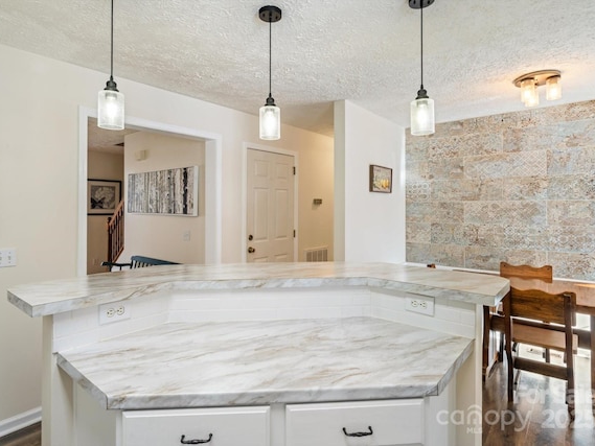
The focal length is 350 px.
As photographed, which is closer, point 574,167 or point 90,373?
point 90,373

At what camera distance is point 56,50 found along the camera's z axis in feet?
7.19

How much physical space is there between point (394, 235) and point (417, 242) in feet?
1.18

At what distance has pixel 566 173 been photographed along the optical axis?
3395mm

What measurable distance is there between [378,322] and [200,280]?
82 centimetres

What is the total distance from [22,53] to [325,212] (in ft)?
11.7

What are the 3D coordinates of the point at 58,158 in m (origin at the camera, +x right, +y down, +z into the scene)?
(-1.66, -0.45, 2.36)

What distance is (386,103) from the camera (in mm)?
3383

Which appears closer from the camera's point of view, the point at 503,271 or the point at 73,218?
the point at 73,218

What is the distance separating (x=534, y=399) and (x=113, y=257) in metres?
6.16

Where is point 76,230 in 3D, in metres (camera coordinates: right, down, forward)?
(-1.59, 0.05, 2.46)

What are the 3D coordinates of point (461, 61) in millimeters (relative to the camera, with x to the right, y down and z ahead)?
(1129, -1117, 2434)

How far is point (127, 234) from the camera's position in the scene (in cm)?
466

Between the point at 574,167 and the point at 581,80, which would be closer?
the point at 581,80

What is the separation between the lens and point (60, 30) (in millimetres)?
1960

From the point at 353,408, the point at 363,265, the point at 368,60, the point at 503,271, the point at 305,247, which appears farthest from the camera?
the point at 305,247

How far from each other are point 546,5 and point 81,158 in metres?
2.96

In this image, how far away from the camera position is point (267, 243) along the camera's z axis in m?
3.99

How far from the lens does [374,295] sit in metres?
1.65

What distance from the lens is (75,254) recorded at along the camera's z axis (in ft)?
8.05

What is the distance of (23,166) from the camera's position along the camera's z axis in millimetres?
2194

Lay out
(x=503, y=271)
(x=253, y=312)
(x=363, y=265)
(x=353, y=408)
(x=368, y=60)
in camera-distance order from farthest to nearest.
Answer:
(x=503, y=271) > (x=368, y=60) > (x=363, y=265) > (x=253, y=312) > (x=353, y=408)

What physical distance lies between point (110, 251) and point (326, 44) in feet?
18.3
